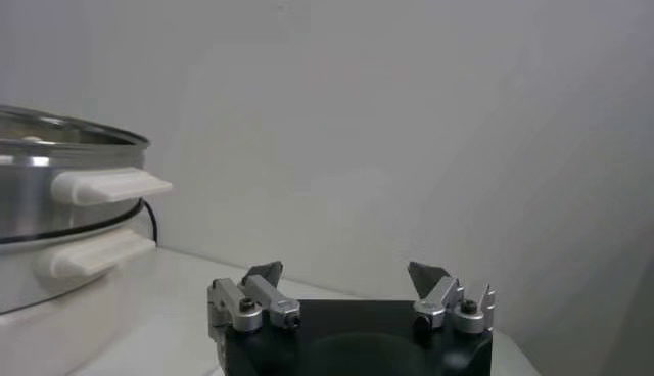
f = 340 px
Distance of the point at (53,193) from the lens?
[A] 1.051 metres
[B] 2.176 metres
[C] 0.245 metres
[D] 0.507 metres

C

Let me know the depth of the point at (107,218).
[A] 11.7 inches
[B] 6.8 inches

A

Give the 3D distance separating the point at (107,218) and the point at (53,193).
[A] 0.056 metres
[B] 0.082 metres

A

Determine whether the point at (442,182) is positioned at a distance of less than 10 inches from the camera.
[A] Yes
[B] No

B

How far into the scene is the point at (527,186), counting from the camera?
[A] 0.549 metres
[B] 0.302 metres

A

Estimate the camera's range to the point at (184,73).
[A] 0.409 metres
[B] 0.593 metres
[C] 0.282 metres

B

